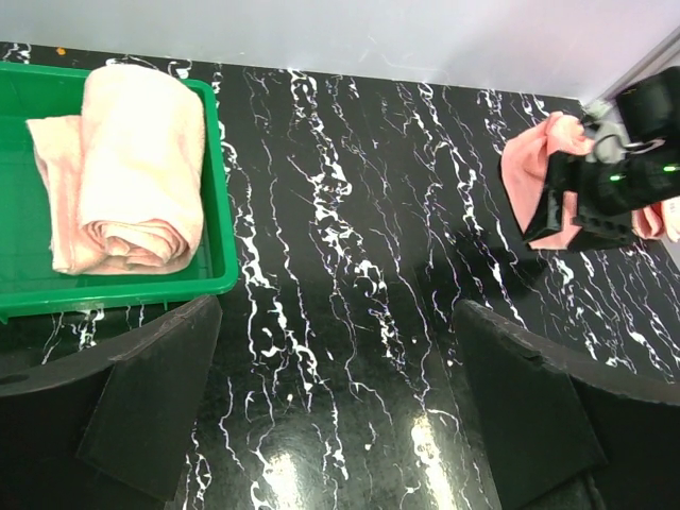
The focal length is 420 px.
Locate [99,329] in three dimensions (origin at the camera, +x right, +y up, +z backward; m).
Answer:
(-0.218, -0.064, -0.370)

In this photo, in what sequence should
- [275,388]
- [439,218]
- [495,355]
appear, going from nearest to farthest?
[495,355] < [275,388] < [439,218]

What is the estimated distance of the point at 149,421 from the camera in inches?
3.82

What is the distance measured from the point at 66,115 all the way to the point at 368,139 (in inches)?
14.07

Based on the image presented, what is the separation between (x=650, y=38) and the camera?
2.364 feet

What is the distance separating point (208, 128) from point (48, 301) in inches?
8.78

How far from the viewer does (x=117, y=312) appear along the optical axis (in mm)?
380

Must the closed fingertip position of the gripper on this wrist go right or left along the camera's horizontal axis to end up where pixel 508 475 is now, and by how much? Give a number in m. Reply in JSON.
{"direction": "right", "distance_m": 0.045}

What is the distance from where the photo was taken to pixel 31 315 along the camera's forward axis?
0.358 meters

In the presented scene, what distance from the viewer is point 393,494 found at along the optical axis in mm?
391

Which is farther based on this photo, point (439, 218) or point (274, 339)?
point (439, 218)

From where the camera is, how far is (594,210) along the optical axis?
480mm

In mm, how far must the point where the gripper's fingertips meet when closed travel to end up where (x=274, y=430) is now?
277

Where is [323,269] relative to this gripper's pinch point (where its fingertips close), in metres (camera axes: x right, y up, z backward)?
(-0.019, 0.008, -0.322)

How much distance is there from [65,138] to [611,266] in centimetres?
73.4

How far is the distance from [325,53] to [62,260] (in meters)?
0.439

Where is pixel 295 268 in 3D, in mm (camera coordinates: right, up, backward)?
(-51, -10, -460)

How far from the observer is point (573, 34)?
666mm

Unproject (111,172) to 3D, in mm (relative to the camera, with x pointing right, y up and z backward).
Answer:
(-187, 70, -334)

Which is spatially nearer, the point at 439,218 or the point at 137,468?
the point at 137,468

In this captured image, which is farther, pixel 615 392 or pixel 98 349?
pixel 98 349

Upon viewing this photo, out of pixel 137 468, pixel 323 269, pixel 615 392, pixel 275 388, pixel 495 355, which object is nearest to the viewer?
pixel 615 392

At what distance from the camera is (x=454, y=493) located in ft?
1.343

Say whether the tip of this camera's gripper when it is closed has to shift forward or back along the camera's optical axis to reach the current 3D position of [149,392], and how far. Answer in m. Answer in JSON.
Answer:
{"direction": "back", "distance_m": 0.053}

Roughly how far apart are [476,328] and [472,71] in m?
0.674

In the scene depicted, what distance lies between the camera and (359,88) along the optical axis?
0.623 metres

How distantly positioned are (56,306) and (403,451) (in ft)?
1.114
